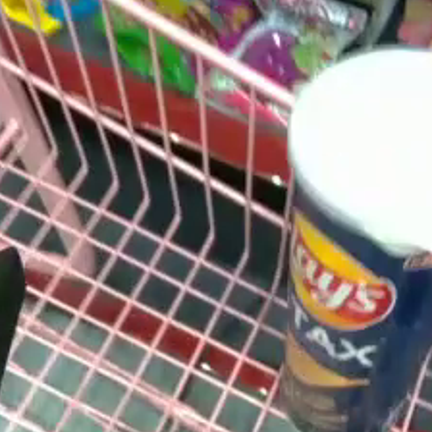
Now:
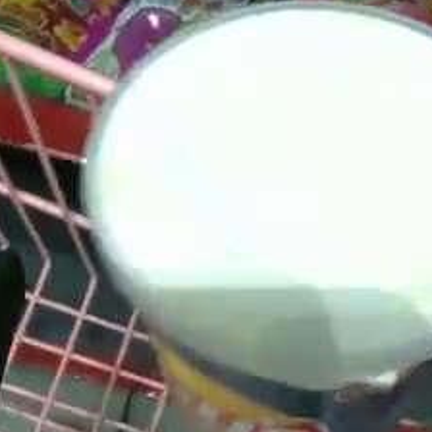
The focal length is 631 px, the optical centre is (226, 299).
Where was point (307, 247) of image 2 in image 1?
[413, 185]
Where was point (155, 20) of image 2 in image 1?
[277, 39]
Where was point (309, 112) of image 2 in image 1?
[423, 116]
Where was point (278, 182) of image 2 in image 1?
[402, 150]
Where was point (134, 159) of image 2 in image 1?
[325, 128]
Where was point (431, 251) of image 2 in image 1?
out of view
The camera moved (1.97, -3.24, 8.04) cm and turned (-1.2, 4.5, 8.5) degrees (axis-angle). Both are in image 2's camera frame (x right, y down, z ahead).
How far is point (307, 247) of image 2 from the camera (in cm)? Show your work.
Same point in image 1: (413, 185)
Lens distortion: small
With the camera's turn undone = (413, 185) rotated by (1.2, -4.5, -8.5) degrees = (342, 151)
Parallax in y = 151 - 247 = -96 px
Pixels from centre = 151 - 299 = -148 px
Depth = (focal length * move down - pixels from centre * move ahead) / parallax = (631 * (-3.24) - (-148) * 8.04) / (-96) = (-2044.44 - (-1189.92)) / (-96) = -854.52 / (-96) = 8.9 cm
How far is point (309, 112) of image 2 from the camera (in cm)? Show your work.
Same point in image 1: (423, 116)
Lens distortion: small
With the camera's turn undone = (423, 116) rotated by (1.2, -4.5, -8.5) degrees = (342, 82)
Parallax in x = 342 - 309 = 33 px
Pixels from centre = 342 - 226 = 116 px
Depth = (focal length * move right - pixels from centre * move ahead) / parallax = (631 * 1.97 - 116 * 8.04) / 33 = (1243.07 - 932.64) / 33 = 310.43 / 33 = 9.4 cm
